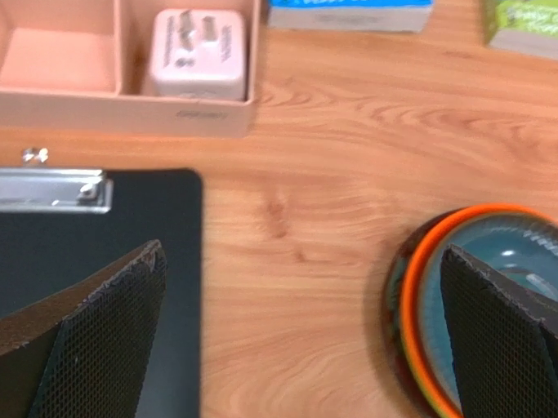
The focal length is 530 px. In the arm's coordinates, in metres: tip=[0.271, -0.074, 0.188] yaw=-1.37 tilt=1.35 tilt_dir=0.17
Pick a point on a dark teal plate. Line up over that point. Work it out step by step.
Dark teal plate: at (546, 259)
Going straight down, the gripper lands at: (258, 361)
Gap right in the image: about 0.184 m
Gap up in the image: about 0.067 m
Image right, in the arm's axes = (cos(yaw), sin(yaw)) = (cos(-1.37), sin(-1.37)) = (0.199, -0.980)
Image up, in the arm's axes = (-sin(yaw), cos(yaw)) = (0.980, 0.199)
Move = gap right * image right + gap up * image up = 0.184 * (0.199, -0.980) + 0.067 * (0.980, 0.199) = (0.102, -0.167) m
New position = tip + move = (0.271, -0.074) + (0.102, -0.167) = (0.373, -0.241) m
Length of the move = sqrt(0.102^2 + (-0.167)^2) = 0.196 m
Lined up to begin with (within 0.02 m)? 0.196 >= 0.02, so no
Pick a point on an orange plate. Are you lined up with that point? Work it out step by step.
Orange plate: at (409, 320)
Going straight down, the gripper lands at: (258, 361)
Gap right in the image: about 0.085 m
Gap up in the image: about 0.021 m
Image right, in the arm's axes = (cos(yaw), sin(yaw)) = (cos(-1.37), sin(-1.37)) = (0.199, -0.980)
Image up, in the arm's axes = (-sin(yaw), cos(yaw)) = (0.980, 0.199)
Move = gap right * image right + gap up * image up = 0.085 * (0.199, -0.980) + 0.021 * (0.980, 0.199) = (0.037, -0.079) m
New position = tip + move = (0.271, -0.074) + (0.037, -0.079) = (0.308, -0.153) m
Length of the move = sqrt(0.037^2 + (-0.079)^2) = 0.087 m
Lined up (within 0.02 m)? 0.087 >= 0.02, so no
